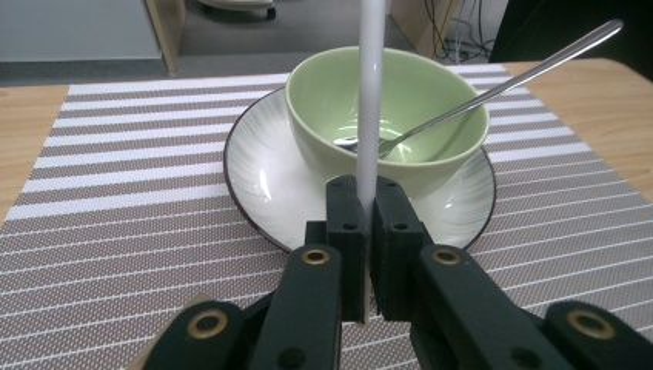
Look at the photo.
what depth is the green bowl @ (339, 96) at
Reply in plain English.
The camera sees the green bowl @ (339, 96) at a depth of 246 millimeters.
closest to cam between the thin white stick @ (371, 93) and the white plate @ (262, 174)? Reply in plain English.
Between the thin white stick @ (371, 93) and the white plate @ (262, 174), the one that comes first in depth is the thin white stick.
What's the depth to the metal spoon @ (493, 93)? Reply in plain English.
The metal spoon @ (493, 93) has a depth from the camera of 203 millimeters.
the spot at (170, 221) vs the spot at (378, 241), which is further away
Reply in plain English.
Given the spot at (170, 221) and the spot at (378, 241), the farther one from the lens is the spot at (170, 221).
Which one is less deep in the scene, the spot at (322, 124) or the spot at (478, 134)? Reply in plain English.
In the comparison between the spot at (322, 124) and the spot at (478, 134), the closer to the camera is the spot at (478, 134).
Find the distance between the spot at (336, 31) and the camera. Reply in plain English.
In camera coordinates, the spot at (336, 31) has a depth of 1671 millimeters.
